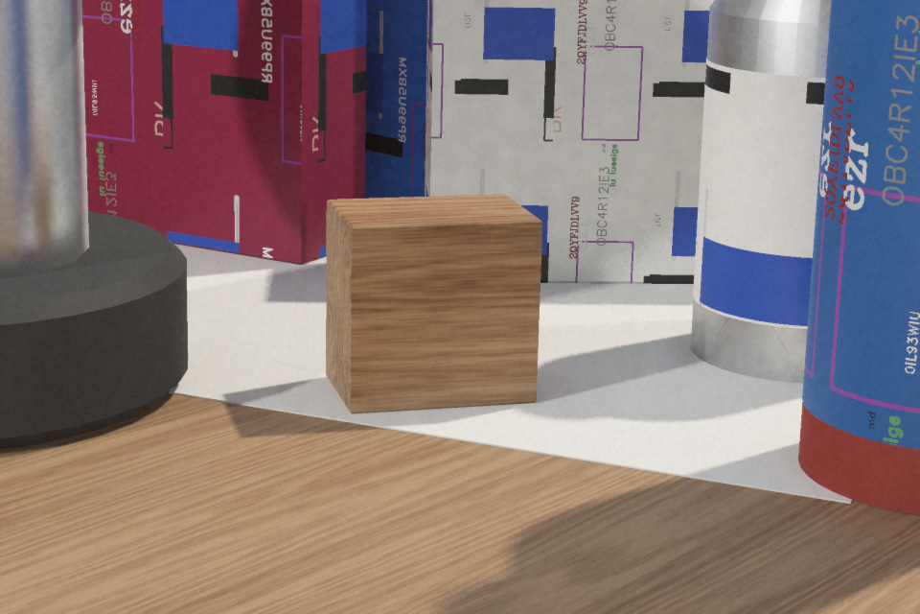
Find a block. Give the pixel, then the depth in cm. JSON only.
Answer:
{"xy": [432, 302], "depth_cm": 46.9}

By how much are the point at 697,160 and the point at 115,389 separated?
8.76 inches

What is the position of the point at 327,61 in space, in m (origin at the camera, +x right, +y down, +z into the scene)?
(-0.043, -0.080, 0.614)

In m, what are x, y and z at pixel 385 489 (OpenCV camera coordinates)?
(-0.017, 0.041, 0.422)

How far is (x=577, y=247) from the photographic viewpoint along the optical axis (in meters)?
0.601

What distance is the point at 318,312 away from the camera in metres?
0.564

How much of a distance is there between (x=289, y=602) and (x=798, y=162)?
20.0 centimetres

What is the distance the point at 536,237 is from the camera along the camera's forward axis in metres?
0.472

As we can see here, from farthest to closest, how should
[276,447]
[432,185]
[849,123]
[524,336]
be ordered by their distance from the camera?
[432,185]
[524,336]
[276,447]
[849,123]

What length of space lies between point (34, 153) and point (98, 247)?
1.63 inches

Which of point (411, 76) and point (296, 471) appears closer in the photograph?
point (296, 471)

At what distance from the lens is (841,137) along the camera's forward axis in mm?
411

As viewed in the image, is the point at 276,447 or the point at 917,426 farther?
the point at 276,447

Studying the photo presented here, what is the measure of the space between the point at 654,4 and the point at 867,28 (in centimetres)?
18.8

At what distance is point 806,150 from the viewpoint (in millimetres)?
490

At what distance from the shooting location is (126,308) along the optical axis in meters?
0.452

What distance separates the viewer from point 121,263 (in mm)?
472

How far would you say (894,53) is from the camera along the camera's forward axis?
395mm
